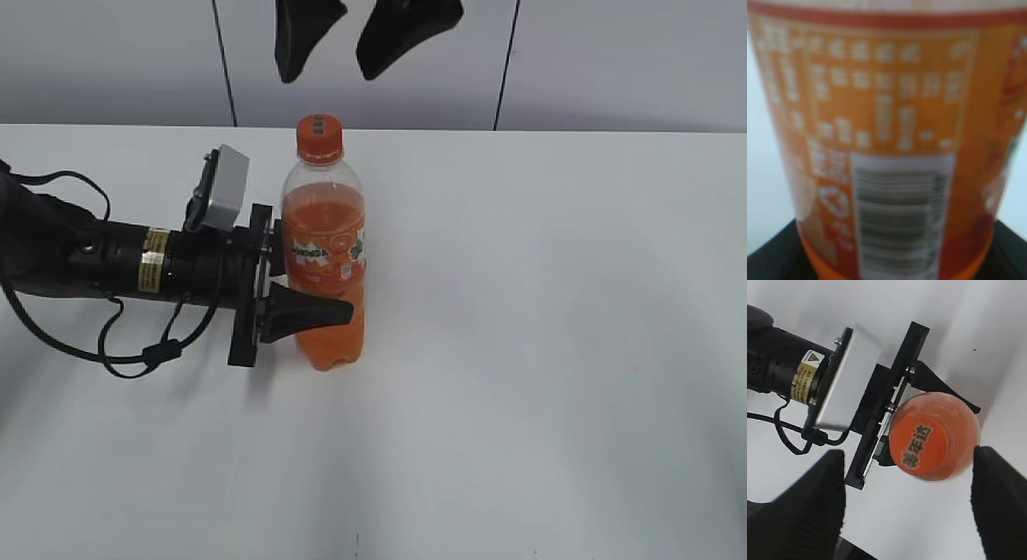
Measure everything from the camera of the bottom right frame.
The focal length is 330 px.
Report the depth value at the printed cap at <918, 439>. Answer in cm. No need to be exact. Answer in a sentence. Its depth is about 16 cm.
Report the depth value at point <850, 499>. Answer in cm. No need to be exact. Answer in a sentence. Its depth is about 43 cm.
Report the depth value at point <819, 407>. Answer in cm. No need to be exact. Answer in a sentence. Its depth is about 22 cm.
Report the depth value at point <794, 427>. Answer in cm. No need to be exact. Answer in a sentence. Its depth is about 36 cm.
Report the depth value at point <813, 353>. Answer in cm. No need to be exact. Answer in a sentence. Its depth is about 29 cm.
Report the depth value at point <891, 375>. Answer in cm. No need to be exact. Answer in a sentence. Its depth is about 28 cm.
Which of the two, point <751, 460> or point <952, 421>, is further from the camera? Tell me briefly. Looks like point <751, 460>.
